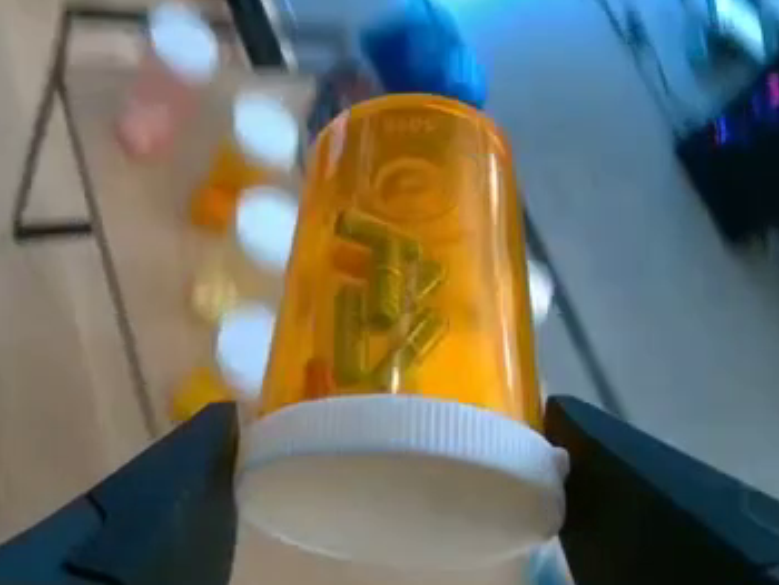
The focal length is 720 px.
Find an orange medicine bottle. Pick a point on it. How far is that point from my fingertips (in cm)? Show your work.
Where the fingertips would meet: at (400, 426), depth ≈ 10.9 cm
Orange medicine bottle: at (401, 470), depth ≈ 8.7 cm
Forward = object depth − fingertip depth = 8.7 − 10.9 = -2.2 cm
Right of the fingertips ≈ -0.2 cm
Down from the fingertips ≈ 0.2 cm
Total distance = √(forward² + right² + down²) = √((-2.2)² + (-0.2)² + 0.2²) = 2.2 cm
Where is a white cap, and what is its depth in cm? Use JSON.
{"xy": [263, 123], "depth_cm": 26.7}
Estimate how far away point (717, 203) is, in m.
2.511
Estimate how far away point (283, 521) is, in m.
0.103
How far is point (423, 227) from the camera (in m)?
0.107
